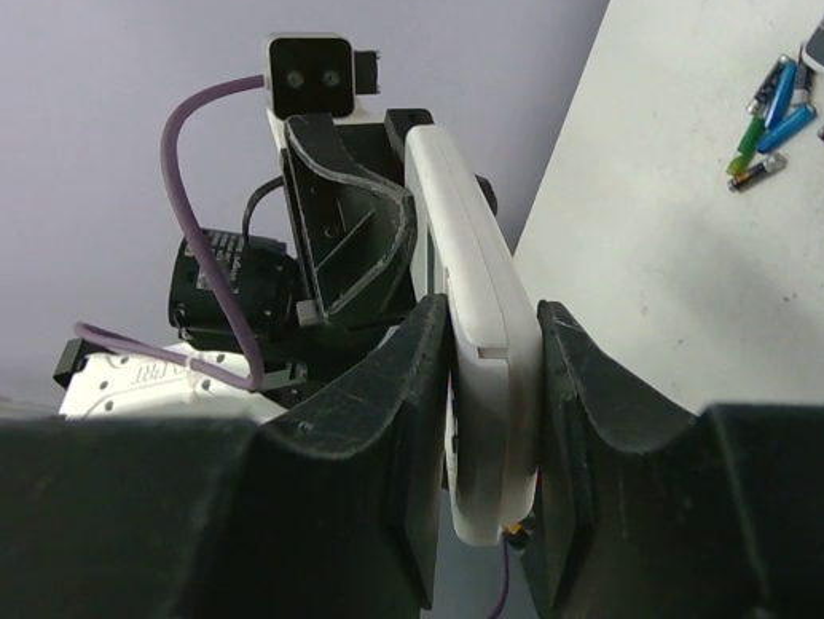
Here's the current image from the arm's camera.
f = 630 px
Quick check: fingertips to the remote control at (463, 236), along the approach axis, how far? Tell me briefly.
1.4 centimeters more.
Find the left/right offset of the remote control relative to the tips of the gripper. Tell me briefly.
Should be 0.7 centimeters left.
